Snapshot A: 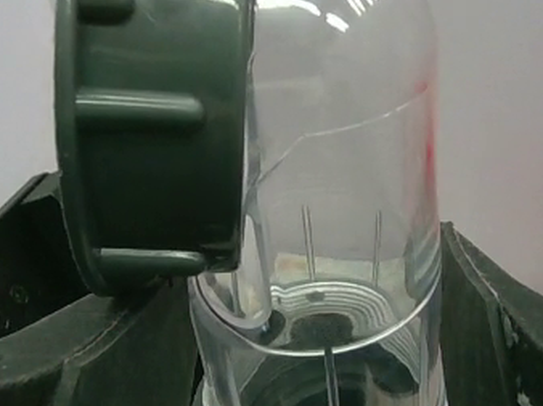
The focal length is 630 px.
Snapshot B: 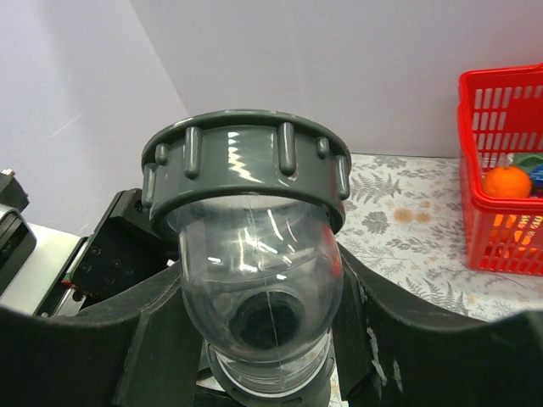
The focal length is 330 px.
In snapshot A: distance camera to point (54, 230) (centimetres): 18
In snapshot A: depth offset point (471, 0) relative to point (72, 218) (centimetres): 53
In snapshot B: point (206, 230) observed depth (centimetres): 9
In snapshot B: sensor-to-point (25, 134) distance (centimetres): 62
